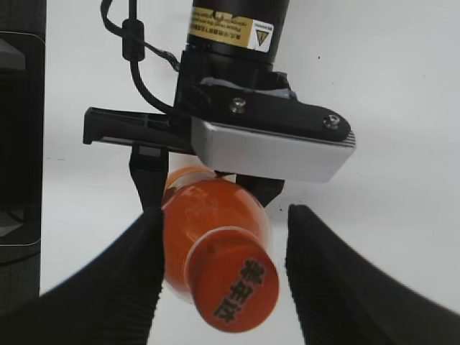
> If I'm looking through this camera, how far away is the orange cap at (232, 276)?
116 mm
> Would you mind estimating how wide the orange cap at (232, 276) is?
28 mm
> the depth at the bottle?
115 mm
